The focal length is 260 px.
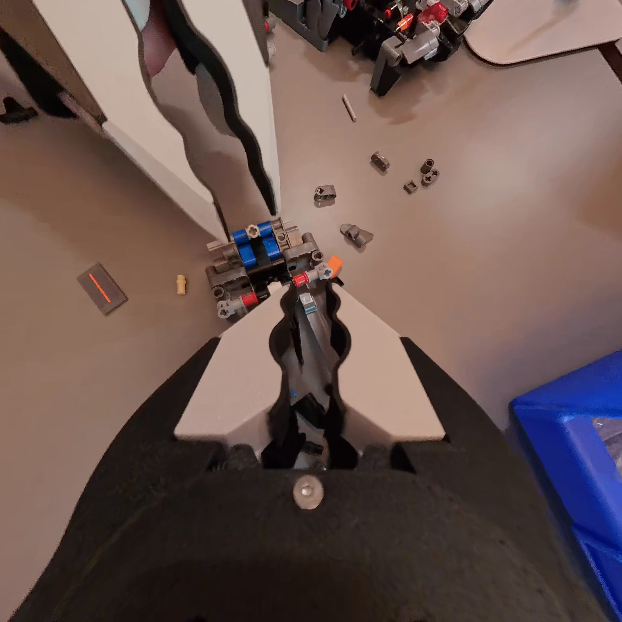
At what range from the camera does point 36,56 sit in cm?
8.4

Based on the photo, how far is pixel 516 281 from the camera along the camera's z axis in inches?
7.43

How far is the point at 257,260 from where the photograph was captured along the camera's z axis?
0.158 meters

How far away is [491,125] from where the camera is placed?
0.712ft

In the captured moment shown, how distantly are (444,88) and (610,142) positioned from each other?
146 mm

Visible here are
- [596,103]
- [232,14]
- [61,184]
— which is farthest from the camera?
[596,103]

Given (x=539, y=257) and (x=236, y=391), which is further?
(x=539, y=257)

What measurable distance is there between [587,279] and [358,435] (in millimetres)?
233

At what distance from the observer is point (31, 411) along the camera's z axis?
0.504ft

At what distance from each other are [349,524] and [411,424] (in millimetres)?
29

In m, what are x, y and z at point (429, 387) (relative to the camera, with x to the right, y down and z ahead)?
(0.034, 0.022, 0.075)

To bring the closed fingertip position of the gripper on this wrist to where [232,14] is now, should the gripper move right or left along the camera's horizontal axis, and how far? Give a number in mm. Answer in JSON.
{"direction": "left", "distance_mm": 33}

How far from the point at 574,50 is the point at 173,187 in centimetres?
37.6

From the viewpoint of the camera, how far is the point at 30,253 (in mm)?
173

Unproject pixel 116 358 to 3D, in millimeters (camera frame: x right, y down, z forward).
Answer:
(-121, 30, 163)

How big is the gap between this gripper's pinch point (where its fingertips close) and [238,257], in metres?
0.049

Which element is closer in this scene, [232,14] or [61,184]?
[232,14]

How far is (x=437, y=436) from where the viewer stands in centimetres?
6.3

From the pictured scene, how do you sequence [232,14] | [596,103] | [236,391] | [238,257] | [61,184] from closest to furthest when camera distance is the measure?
[236,391] → [232,14] → [238,257] → [61,184] → [596,103]

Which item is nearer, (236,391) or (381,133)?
(236,391)

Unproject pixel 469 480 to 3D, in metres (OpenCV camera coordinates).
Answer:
(0.033, 0.036, 0.055)

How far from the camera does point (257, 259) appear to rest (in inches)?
6.22

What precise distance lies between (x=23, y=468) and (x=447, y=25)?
40.6 centimetres

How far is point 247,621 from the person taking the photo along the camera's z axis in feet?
0.118

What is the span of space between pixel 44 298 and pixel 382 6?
0.335m

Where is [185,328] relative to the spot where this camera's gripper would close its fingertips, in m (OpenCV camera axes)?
(-0.082, 0.026, 0.017)

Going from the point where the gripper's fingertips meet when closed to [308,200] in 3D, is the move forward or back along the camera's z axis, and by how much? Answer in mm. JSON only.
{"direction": "forward", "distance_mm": 41}
